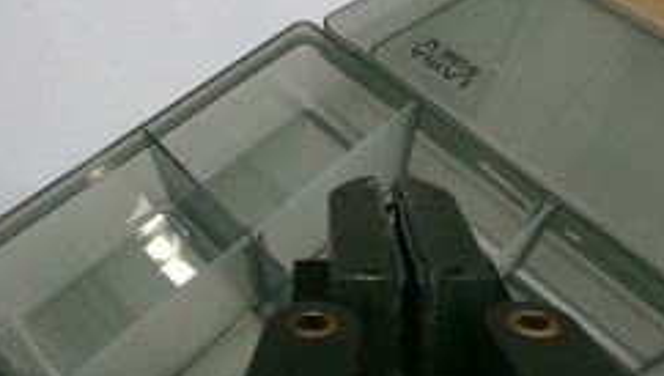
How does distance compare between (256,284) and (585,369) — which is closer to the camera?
(585,369)

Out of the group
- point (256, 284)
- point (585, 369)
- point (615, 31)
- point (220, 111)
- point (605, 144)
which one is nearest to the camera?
point (585, 369)

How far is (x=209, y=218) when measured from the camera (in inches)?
6.80

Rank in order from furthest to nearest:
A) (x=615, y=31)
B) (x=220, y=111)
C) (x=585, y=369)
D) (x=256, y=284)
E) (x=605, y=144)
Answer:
(x=615, y=31)
(x=605, y=144)
(x=220, y=111)
(x=256, y=284)
(x=585, y=369)

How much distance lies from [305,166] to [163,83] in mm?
70

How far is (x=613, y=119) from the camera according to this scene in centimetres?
22.3

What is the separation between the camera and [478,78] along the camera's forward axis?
0.746 feet

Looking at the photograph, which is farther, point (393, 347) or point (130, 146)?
point (130, 146)

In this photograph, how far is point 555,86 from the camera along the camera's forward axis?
0.230m

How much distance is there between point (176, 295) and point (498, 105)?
5.47 inches

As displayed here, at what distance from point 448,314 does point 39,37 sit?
0.769 ft

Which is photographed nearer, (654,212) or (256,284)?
(256,284)

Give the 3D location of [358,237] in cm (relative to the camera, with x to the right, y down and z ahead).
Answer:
(0.4, 0.7, 8.7)

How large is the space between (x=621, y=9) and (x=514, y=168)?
13.5 centimetres

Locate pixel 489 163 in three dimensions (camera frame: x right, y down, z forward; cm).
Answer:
(4.5, -0.7, 17.1)

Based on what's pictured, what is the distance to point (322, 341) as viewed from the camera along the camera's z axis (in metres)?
0.068

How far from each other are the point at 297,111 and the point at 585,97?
0.362 feet

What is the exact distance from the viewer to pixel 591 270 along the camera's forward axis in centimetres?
19.0

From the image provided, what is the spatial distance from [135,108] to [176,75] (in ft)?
0.071

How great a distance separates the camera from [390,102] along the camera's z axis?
7.46 inches

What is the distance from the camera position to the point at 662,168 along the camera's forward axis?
212mm

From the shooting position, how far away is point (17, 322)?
17.8 cm

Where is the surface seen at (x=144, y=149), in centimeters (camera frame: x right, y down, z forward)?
(-5.5, -1.1, 17.6)
